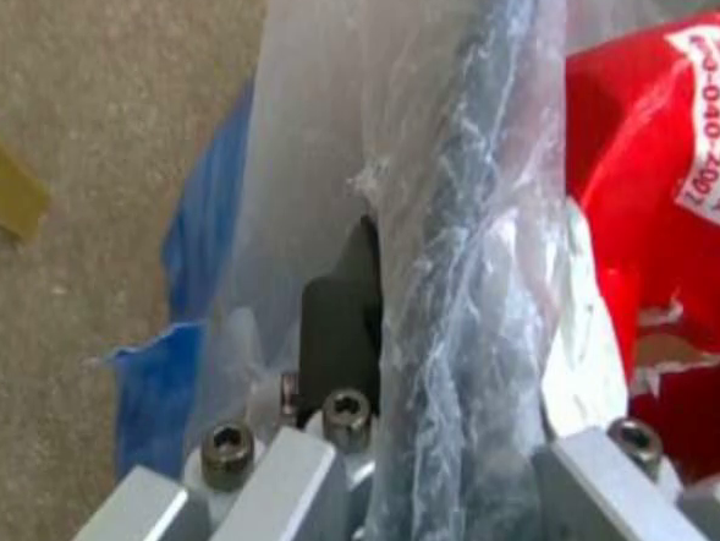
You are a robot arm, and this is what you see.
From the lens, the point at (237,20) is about 38.6 centimeters away.
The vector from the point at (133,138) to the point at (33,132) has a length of 5.9 centimeters.
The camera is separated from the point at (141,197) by 36.3 centimeters.
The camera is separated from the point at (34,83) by 35.5 centimeters.
